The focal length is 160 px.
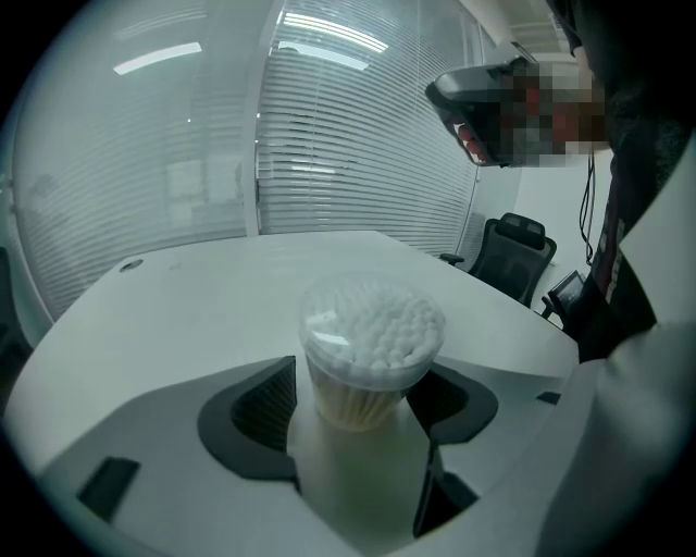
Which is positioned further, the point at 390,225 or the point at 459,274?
the point at 390,225

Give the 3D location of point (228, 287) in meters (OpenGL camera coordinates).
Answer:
(-0.162, -0.013, -0.191)

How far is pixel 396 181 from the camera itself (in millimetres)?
543

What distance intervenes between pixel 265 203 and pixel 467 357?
51.8cm

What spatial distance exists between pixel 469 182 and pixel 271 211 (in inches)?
39.34

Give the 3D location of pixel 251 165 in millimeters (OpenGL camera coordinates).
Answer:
(-240, 277, -321)

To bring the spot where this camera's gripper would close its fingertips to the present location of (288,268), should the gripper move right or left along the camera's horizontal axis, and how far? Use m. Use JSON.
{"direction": "left", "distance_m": 0.106}

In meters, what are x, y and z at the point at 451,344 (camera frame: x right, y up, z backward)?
(0.100, -0.065, -0.139)

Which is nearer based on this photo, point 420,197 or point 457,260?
point 420,197

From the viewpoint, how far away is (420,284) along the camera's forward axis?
243 millimetres

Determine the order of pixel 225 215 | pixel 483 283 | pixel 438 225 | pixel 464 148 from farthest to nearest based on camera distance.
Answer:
pixel 438 225, pixel 225 215, pixel 483 283, pixel 464 148

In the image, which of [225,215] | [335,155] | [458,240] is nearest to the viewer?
[225,215]

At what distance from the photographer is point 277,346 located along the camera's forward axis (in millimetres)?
126

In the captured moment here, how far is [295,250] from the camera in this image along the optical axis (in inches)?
12.79

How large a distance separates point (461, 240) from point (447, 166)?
47.8 cm

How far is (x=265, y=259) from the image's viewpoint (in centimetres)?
27.7

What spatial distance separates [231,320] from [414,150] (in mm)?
745

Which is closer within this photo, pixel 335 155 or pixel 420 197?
pixel 335 155

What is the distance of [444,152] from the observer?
0.567m

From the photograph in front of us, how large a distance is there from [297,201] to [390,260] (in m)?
0.318

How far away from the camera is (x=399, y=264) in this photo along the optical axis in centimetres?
30.5

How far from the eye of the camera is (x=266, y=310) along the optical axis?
0.539 ft

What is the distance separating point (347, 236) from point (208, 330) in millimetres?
390

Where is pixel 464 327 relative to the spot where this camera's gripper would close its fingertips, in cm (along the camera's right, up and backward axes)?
(12.3, -0.3, -5.0)

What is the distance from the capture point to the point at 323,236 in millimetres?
432

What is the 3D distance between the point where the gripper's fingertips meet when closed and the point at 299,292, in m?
0.120
